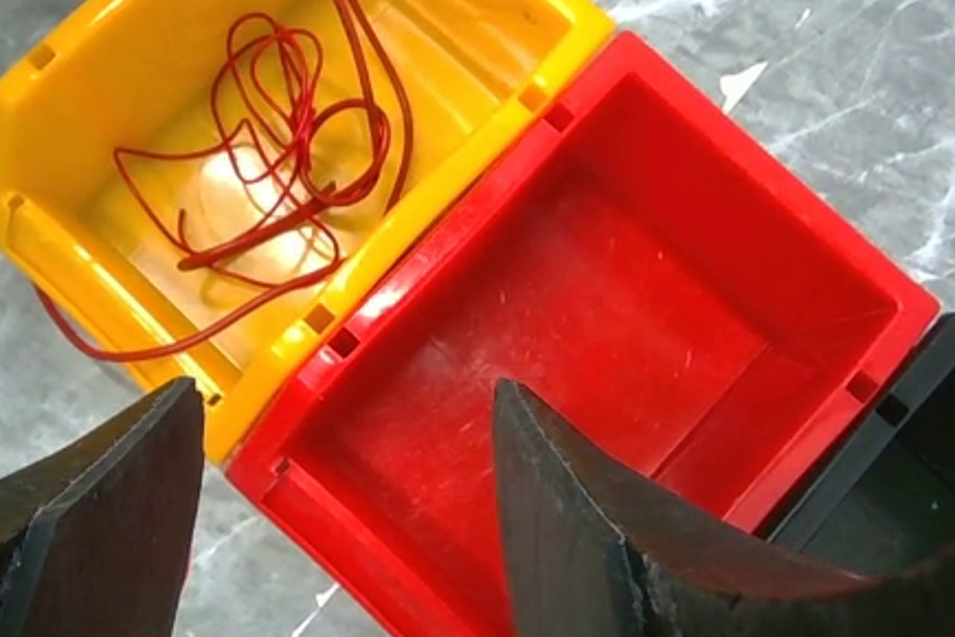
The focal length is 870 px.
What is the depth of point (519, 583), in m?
0.121
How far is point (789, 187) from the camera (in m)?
0.244
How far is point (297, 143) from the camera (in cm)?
31.7
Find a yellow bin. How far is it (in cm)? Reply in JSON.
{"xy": [484, 34], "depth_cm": 29.8}
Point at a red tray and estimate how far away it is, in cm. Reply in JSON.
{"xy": [635, 266], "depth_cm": 31.7}
